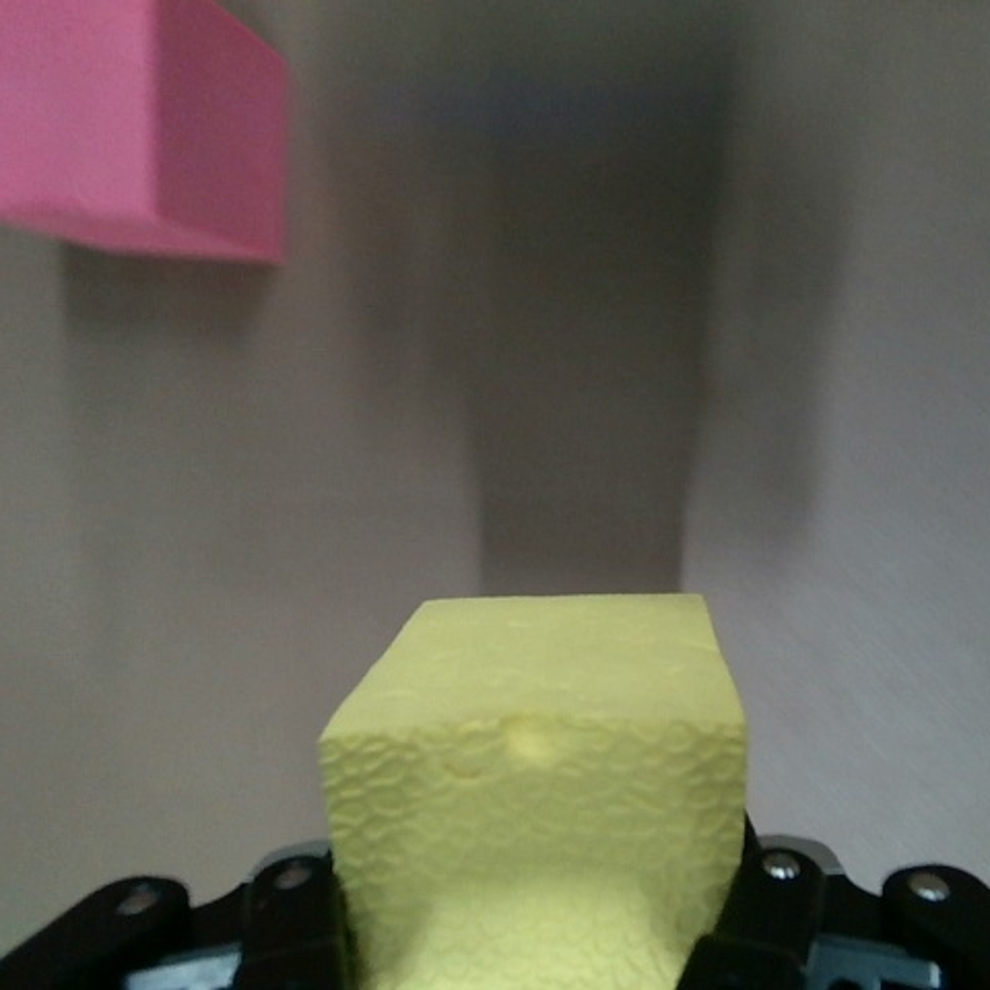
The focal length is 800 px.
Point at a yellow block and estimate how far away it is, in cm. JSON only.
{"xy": [533, 764], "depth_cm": 10.7}
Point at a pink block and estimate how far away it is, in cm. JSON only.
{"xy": [120, 124], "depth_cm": 17.9}
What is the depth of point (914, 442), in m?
0.218
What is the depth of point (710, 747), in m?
0.107
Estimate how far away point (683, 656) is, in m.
0.130
